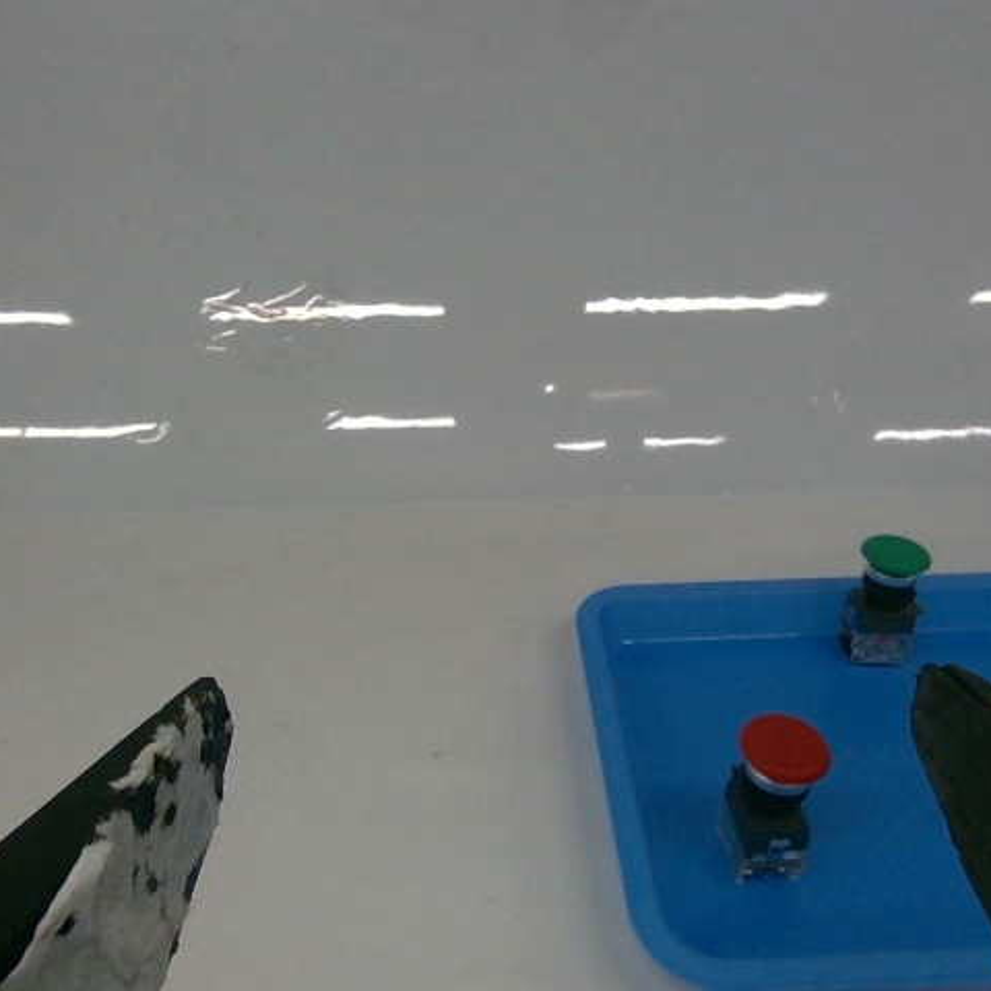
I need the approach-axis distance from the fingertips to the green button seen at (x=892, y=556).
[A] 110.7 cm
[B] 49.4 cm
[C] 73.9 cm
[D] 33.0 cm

[D]

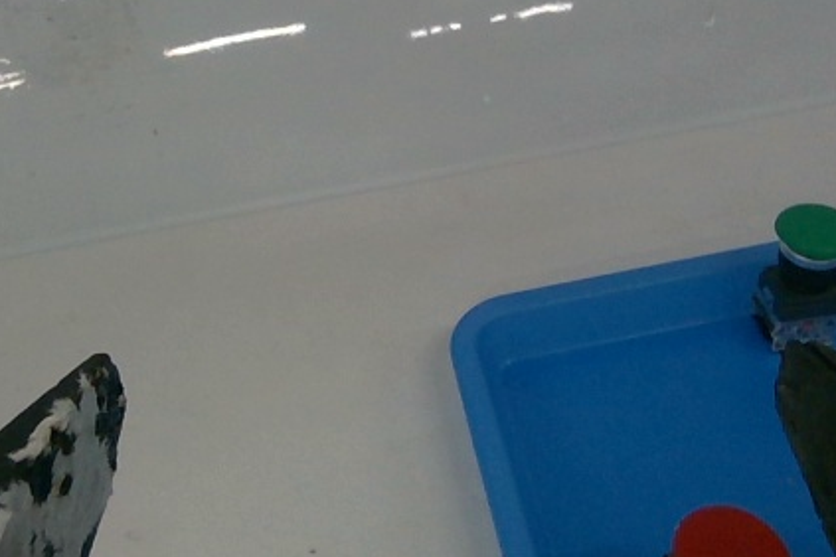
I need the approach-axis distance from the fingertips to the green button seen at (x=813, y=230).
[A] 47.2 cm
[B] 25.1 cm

[B]

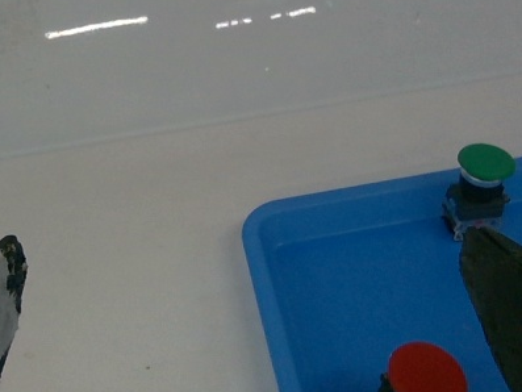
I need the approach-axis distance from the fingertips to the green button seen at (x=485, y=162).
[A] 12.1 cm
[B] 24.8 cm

[B]

